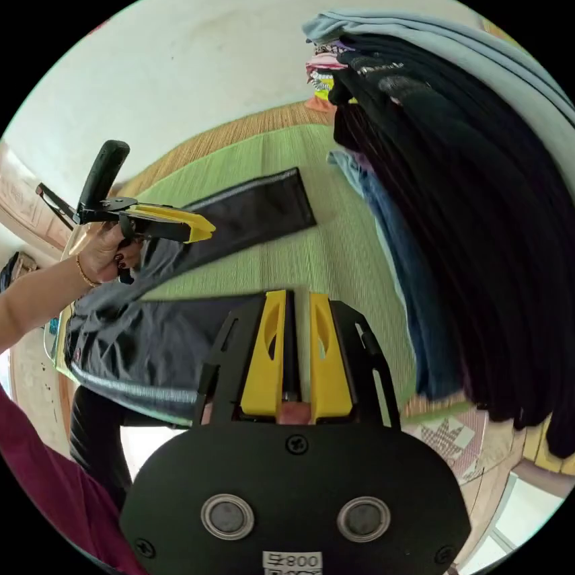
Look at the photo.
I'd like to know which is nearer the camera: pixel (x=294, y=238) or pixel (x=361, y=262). pixel (x=361, y=262)
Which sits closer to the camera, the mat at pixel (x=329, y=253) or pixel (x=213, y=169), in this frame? the mat at pixel (x=329, y=253)
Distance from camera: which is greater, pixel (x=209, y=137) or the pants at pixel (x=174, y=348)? pixel (x=209, y=137)
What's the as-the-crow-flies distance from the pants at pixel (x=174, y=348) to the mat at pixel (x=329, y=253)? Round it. 31 cm
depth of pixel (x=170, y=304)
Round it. 33 cm
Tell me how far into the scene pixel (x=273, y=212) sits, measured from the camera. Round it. 34 cm
